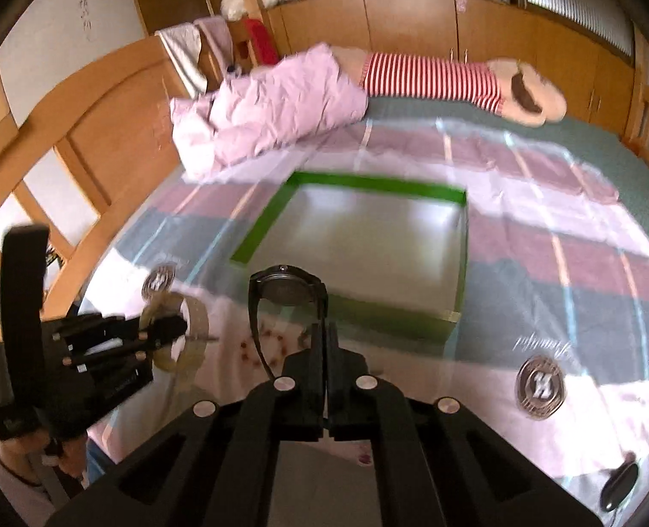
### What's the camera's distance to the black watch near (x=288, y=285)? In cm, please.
13.5 cm.

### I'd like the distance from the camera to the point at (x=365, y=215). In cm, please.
42.2 cm.

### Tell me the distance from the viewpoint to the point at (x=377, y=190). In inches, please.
15.3 in.

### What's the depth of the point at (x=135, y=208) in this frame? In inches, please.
22.2 in.

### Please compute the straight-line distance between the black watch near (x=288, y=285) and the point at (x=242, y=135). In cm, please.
58.6 cm.

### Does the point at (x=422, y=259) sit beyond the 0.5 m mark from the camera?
No.

